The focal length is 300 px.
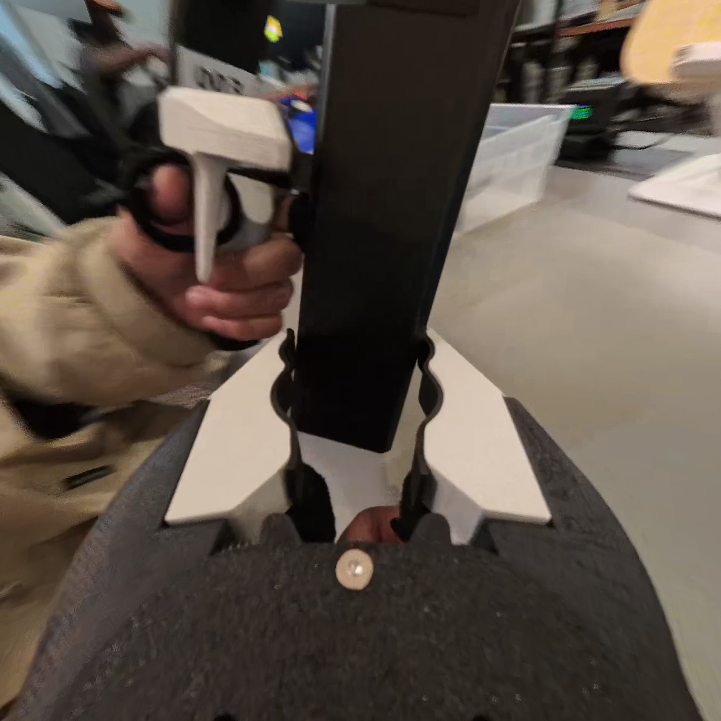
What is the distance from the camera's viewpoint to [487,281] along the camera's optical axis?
324 mm

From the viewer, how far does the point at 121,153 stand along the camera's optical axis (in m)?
1.833

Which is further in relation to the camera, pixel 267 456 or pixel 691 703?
pixel 267 456

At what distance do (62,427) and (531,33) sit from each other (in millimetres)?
3039

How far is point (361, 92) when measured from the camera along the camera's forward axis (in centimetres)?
8.5

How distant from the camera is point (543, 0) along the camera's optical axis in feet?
6.445

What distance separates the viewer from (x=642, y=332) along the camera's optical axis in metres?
0.239

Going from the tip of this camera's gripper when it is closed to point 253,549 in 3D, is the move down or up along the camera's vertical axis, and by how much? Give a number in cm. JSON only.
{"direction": "down", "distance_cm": 4.8}

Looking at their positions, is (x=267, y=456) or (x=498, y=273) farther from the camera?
(x=498, y=273)

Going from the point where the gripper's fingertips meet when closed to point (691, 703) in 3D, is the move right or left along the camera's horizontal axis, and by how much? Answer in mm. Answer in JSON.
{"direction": "right", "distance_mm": 44}

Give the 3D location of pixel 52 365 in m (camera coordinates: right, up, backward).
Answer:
(-0.213, -0.003, -0.209)

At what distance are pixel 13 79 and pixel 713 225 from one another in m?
2.110

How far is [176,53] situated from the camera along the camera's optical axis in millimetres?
152

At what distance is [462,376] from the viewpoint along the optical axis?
10.0 cm

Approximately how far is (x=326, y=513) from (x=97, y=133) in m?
2.589

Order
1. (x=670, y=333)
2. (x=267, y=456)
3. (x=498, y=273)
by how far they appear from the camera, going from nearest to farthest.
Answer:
(x=267, y=456) → (x=670, y=333) → (x=498, y=273)

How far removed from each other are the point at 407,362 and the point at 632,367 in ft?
0.673

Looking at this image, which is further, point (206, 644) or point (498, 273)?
point (498, 273)

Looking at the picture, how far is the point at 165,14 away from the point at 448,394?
5.452m

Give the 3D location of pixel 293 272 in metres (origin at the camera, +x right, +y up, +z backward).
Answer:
(-0.038, 0.051, -0.175)

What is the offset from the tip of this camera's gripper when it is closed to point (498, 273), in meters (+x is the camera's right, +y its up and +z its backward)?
(0.151, 0.080, -0.177)

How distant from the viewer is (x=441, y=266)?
0.342ft

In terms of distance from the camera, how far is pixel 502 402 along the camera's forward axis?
89mm

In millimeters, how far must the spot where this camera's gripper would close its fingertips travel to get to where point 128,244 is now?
138

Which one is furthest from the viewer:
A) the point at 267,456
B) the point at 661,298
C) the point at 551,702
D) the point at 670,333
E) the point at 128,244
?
the point at 661,298

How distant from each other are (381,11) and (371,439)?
14.1cm

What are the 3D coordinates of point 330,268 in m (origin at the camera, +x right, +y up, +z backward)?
(-0.011, 0.033, -0.109)
